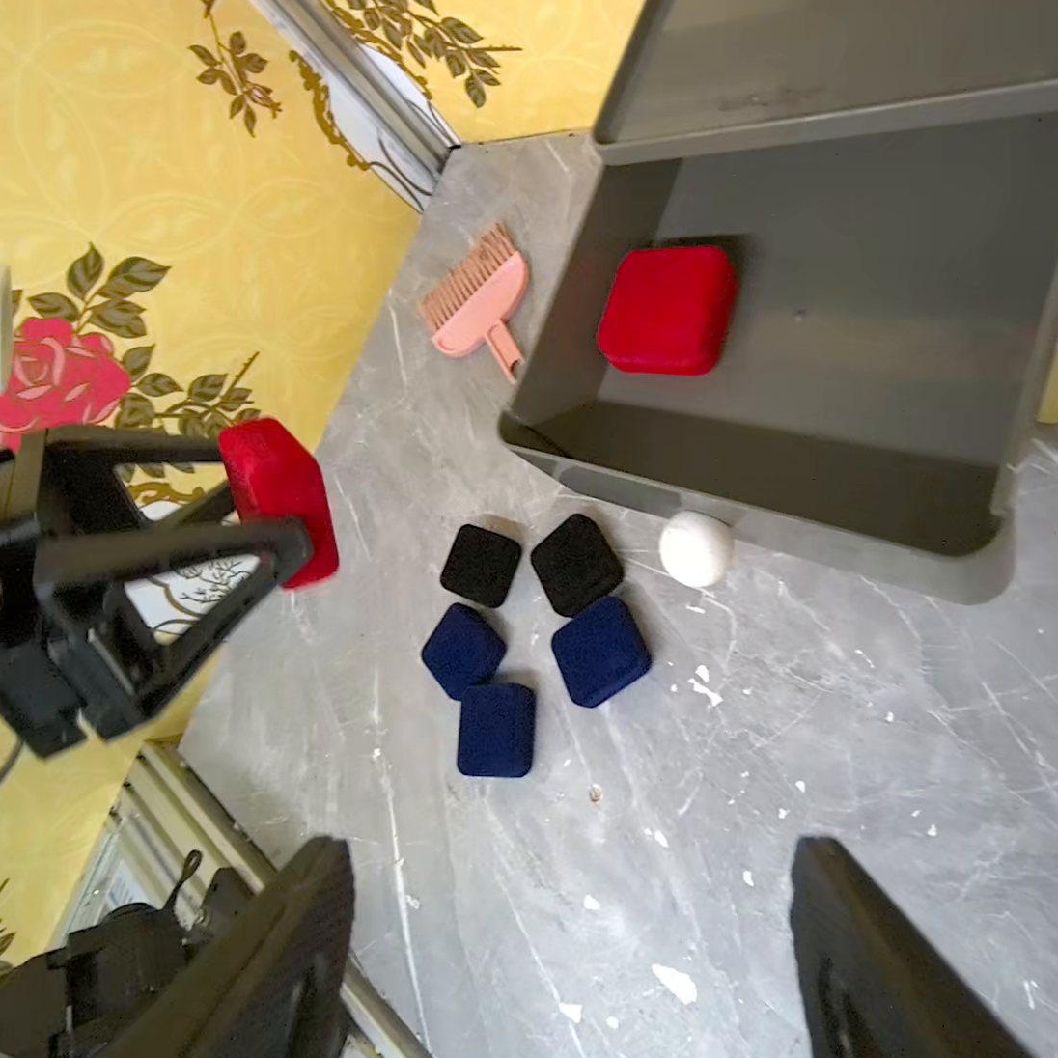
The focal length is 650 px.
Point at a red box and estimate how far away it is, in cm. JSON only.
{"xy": [671, 292], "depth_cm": 30.8}
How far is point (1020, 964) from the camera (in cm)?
29.3
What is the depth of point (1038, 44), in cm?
21.0
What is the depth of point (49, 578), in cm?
19.8
